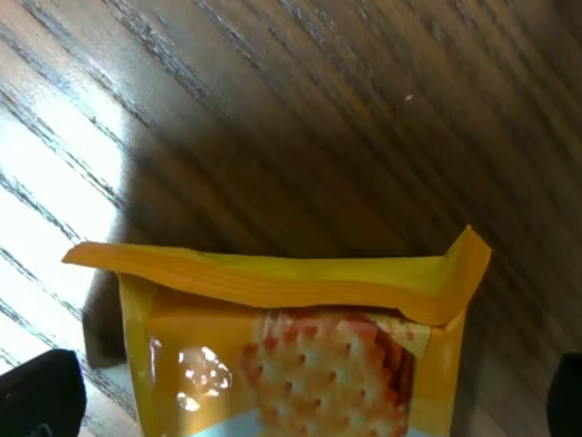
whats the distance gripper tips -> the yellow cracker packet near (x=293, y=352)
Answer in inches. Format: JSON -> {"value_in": 1.0}
